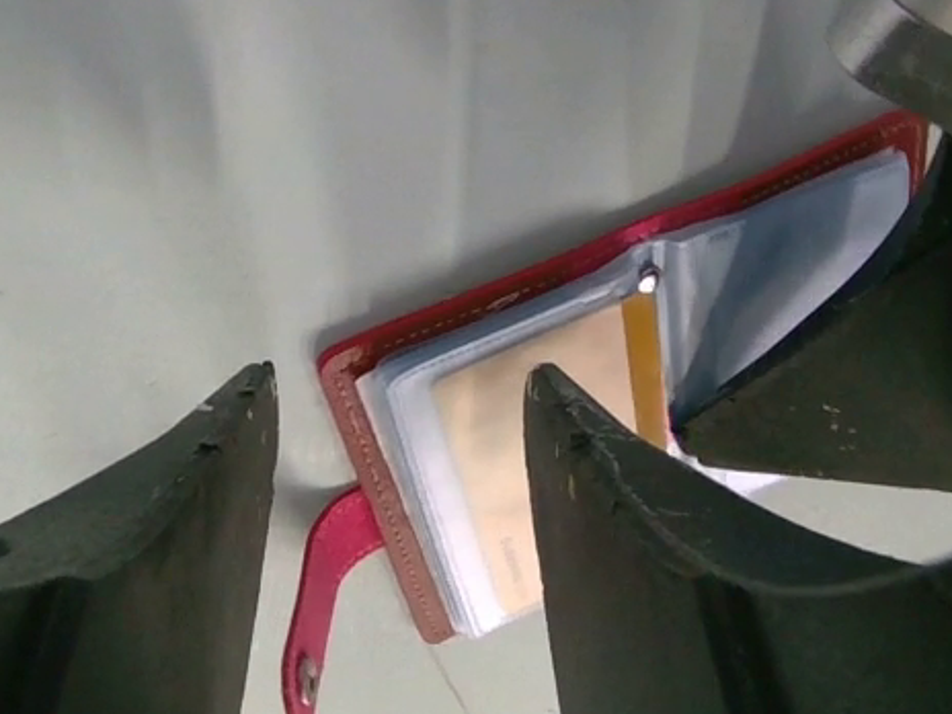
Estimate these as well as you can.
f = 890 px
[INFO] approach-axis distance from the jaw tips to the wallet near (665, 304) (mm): 48
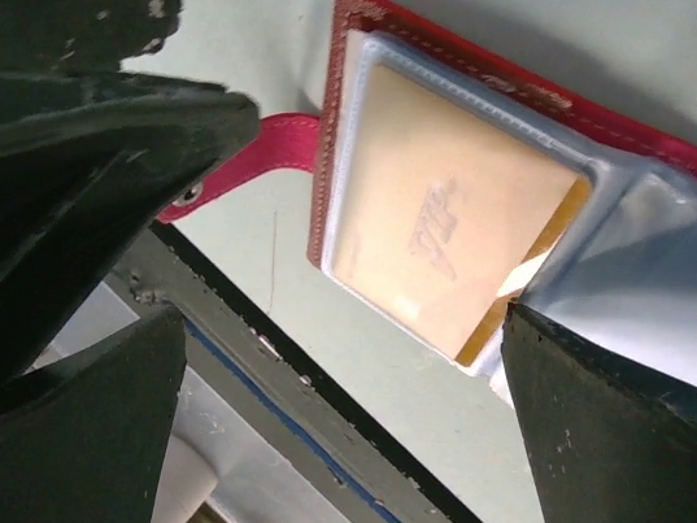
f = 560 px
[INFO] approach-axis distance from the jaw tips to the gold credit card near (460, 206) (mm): 14
